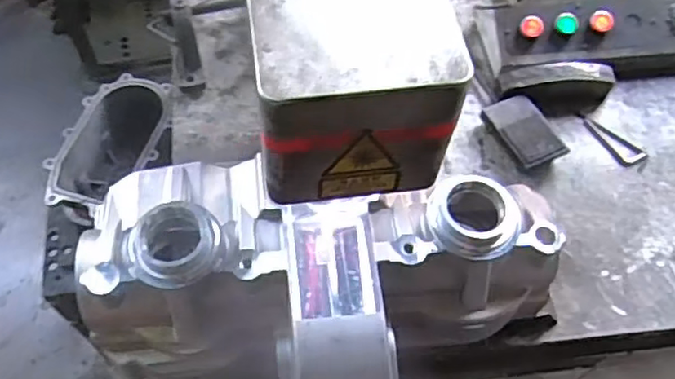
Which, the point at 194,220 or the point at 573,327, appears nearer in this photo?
the point at 194,220

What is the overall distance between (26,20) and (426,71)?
2103mm

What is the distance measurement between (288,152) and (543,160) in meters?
0.572

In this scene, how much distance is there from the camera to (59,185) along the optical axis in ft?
3.409

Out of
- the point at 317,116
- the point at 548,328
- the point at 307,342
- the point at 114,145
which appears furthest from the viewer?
the point at 114,145

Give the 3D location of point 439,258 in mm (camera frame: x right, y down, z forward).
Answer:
(99, 67, 620)

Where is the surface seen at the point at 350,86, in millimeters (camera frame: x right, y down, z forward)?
(6, -46, 283)

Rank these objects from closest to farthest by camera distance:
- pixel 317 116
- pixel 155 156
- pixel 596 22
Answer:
pixel 317 116 → pixel 596 22 → pixel 155 156

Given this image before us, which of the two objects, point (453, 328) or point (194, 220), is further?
point (453, 328)

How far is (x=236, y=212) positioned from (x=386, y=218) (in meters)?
0.148

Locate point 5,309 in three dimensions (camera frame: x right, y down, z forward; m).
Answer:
(-0.827, 0.299, 1.547)

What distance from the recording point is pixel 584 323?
73.0 cm

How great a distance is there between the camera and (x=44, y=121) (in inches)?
71.01

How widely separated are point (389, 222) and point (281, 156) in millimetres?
308

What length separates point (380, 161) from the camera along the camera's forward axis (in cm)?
33.5

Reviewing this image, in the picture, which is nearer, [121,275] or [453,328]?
[121,275]

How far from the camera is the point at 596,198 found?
0.819 meters

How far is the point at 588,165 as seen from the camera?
83.9cm

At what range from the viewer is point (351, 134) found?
1.019 feet

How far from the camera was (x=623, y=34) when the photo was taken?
0.907 metres

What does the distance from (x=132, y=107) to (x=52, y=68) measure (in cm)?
93.0

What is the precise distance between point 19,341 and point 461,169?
48.27 inches

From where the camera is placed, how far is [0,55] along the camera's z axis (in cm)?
194.6
